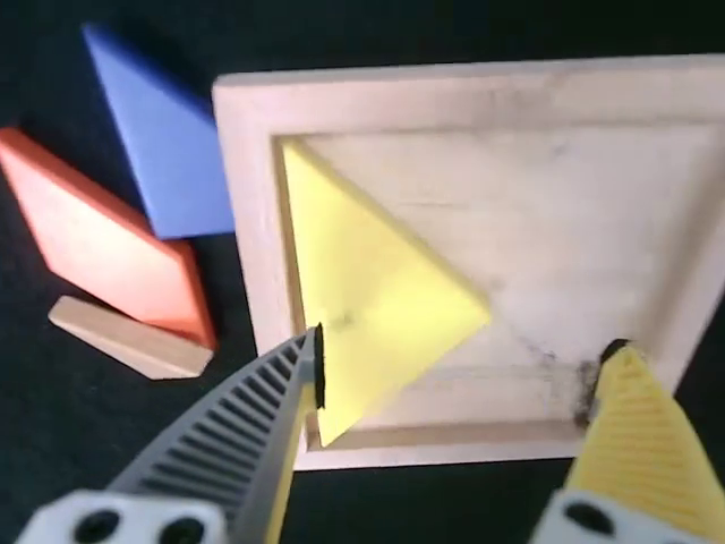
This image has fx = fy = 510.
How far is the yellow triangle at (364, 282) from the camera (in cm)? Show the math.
Real size ≈ 3.9 cm
Edges: (300, 293), (451, 268)
Size in pixels = sqrt((451 - 300)^2 + (293 - 268)^2) = 153 px
Distance from the camera = focal length * real size / size in pixels = 510 * 3.9 / 153 = 13.0 cm
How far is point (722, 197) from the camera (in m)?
0.121
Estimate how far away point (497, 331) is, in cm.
14.6
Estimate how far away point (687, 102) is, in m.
0.106
